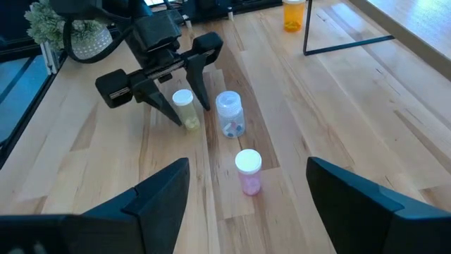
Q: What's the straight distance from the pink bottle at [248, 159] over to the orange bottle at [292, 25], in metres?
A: 0.381 m
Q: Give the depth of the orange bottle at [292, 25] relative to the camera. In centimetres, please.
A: 48.9 cm
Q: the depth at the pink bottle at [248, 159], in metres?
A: 0.229 m
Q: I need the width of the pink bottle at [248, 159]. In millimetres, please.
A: 20 mm
